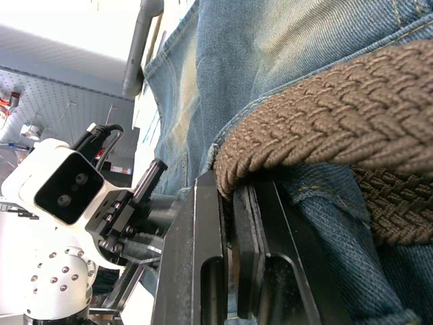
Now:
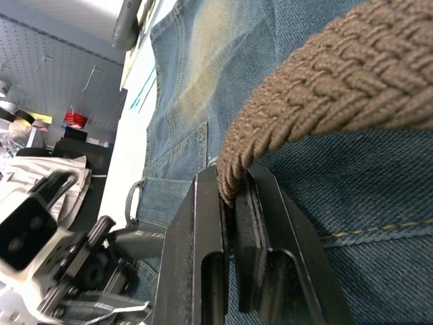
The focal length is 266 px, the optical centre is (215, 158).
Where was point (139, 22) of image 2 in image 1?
[142, 72]
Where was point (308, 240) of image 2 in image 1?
on the gripper
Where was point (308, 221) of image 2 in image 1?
on the gripper
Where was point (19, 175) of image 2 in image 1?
hidden
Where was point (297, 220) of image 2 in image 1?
on the gripper
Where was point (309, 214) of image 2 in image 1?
on the gripper
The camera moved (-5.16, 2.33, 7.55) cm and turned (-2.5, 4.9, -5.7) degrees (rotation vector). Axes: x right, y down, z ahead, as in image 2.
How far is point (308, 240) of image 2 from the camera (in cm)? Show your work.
Same point in image 1: it moves with the camera, so can't triangulate
Estimated depth ≈ 6.2 cm
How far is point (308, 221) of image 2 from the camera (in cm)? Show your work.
Same point in image 1: it moves with the camera, so can't triangulate
Estimated depth ≈ 6.6 cm
